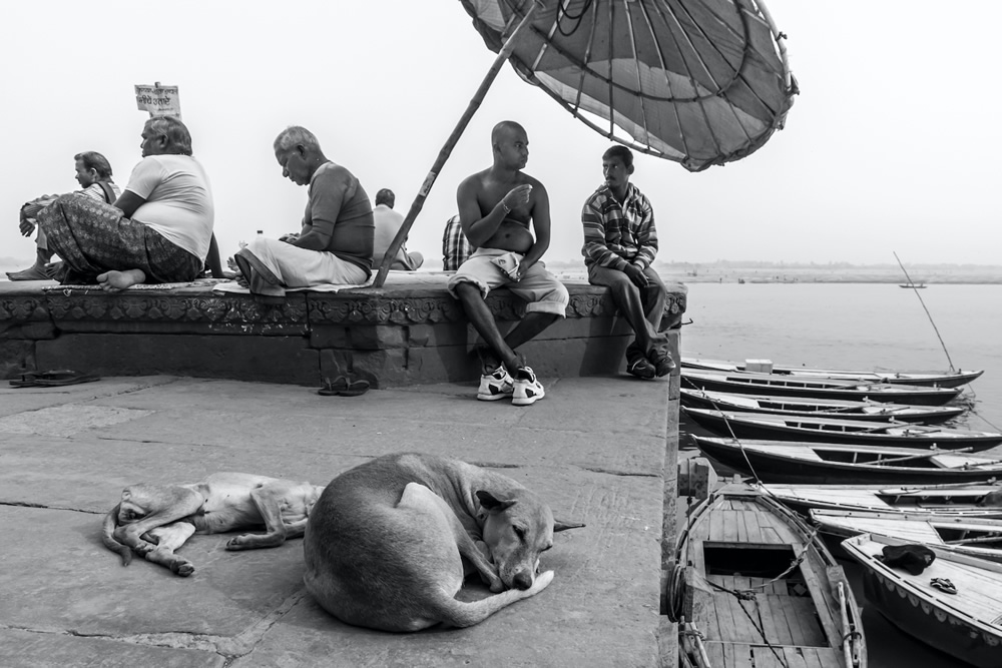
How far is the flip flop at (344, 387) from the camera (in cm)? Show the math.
Edges: (322, 385), (370, 387)
True size: about 32.4 cm
Apparent size = sqrt((370 - 322)^2 + (387 - 385)^2) = 48 px
Focal length: about 710 px
Depth = focal length * true size / apparent size = 710 * 32.4 / 48 = 479.2 cm
